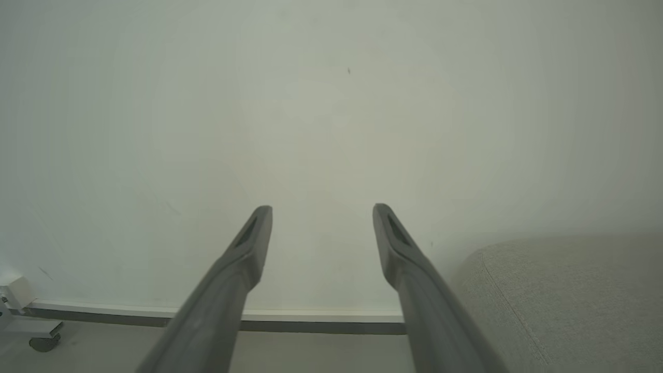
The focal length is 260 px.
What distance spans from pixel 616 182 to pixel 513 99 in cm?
24.2

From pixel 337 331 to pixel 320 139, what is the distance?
0.458 m

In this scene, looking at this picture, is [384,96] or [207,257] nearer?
[384,96]

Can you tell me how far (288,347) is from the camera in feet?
1.966

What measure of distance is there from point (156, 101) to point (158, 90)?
19mm

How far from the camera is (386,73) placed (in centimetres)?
39.2

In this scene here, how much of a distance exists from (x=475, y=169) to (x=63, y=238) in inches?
36.31

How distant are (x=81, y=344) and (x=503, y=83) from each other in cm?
110.1

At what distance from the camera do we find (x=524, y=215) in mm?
453

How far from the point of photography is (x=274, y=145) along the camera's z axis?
17.83 inches

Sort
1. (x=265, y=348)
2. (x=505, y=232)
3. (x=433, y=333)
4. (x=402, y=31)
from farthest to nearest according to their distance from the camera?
(x=265, y=348), (x=505, y=232), (x=402, y=31), (x=433, y=333)

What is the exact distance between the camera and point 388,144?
0.431 metres

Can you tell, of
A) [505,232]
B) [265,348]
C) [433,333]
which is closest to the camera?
[433,333]

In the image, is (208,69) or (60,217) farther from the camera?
(60,217)

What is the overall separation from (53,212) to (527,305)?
0.918 meters

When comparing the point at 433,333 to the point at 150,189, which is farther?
the point at 150,189

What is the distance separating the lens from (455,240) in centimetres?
48.5

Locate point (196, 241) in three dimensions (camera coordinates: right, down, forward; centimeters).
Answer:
(-29.7, 7.7, 55.0)

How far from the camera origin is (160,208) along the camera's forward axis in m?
0.528

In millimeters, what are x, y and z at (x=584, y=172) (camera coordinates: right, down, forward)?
(422, -56, 413)

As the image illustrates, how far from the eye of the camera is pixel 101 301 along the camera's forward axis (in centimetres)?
65.7

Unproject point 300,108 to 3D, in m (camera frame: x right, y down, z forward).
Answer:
(-0.054, -0.163, 0.424)

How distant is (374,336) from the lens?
60.5 cm
